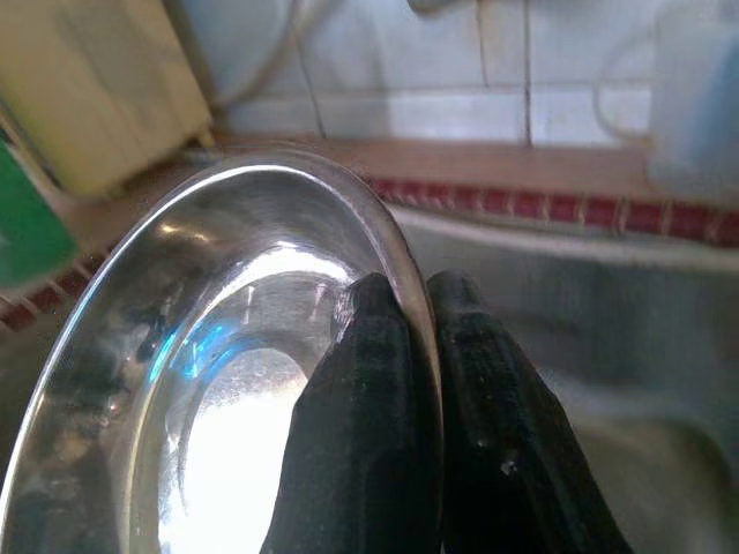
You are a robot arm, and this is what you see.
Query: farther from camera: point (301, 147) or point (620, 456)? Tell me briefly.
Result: Point (301, 147).
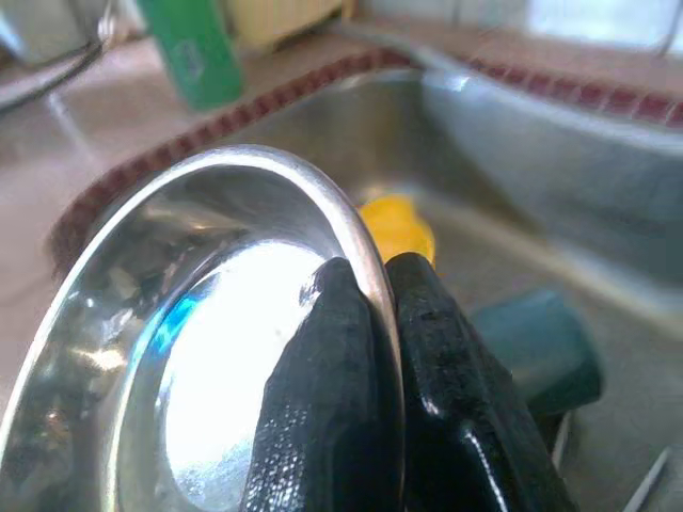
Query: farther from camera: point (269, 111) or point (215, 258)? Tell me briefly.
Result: Point (269, 111).
